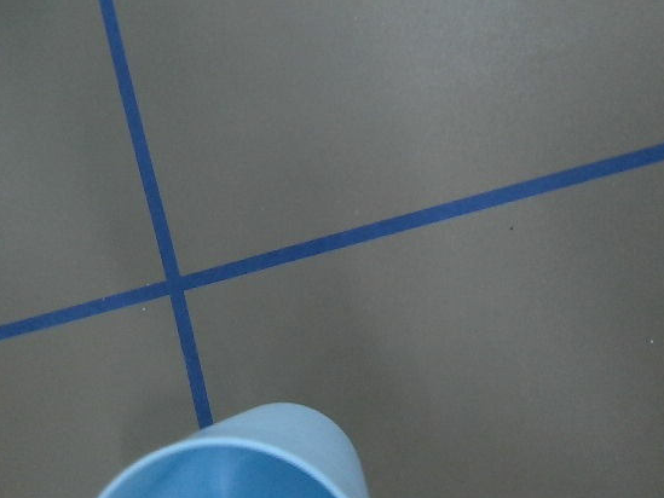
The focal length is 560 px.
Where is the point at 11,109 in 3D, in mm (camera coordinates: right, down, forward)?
(-231, -101, 398)

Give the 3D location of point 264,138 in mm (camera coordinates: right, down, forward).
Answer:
(-45, -73, 368)

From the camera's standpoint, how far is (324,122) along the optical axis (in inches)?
14.29

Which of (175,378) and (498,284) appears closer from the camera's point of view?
(498,284)

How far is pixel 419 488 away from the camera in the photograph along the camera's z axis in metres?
0.34

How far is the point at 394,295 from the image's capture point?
1.148 ft

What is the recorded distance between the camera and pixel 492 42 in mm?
350

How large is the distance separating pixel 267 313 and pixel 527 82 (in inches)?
8.59

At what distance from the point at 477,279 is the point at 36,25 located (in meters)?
0.36

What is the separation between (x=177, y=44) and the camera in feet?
1.25

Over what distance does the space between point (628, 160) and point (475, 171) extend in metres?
0.09

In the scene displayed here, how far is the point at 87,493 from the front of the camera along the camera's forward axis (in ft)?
1.22

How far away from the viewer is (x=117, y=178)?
15.04 inches

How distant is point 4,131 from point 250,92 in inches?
7.27

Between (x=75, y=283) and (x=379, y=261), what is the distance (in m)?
0.21

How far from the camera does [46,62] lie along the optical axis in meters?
0.40

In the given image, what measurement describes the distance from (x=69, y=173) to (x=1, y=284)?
9.3cm

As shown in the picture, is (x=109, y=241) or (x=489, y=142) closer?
(x=489, y=142)

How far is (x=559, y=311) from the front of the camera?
335 mm

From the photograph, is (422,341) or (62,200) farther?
(62,200)

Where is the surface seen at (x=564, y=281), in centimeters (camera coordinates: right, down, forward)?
(13.9, 1.9, 33.6)
